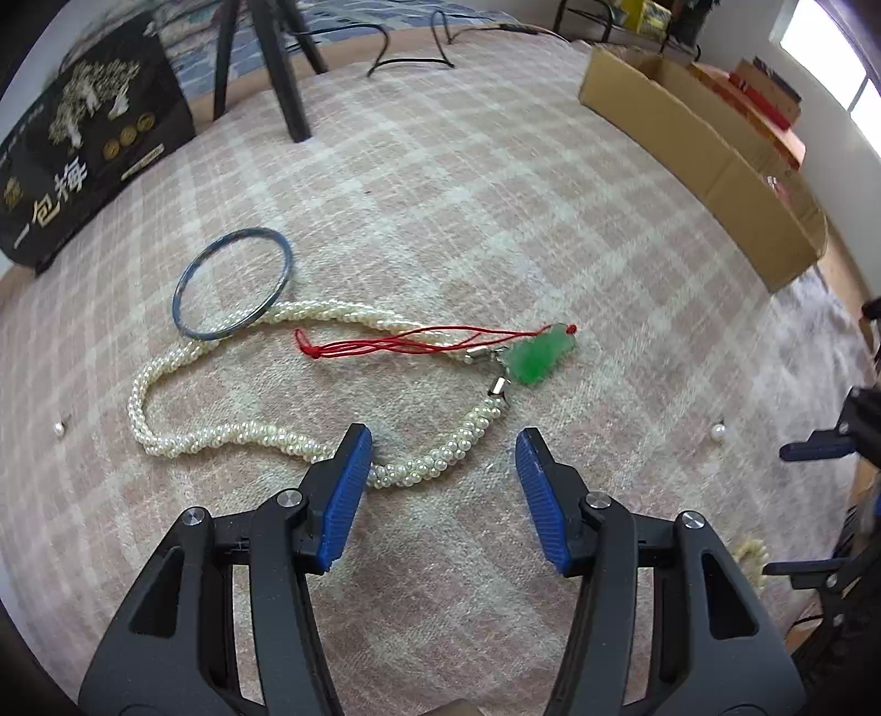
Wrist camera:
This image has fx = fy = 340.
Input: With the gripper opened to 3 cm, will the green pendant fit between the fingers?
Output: yes
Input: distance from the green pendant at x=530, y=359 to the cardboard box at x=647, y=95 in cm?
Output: about 24 cm
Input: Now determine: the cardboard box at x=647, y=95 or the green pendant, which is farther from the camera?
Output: the cardboard box
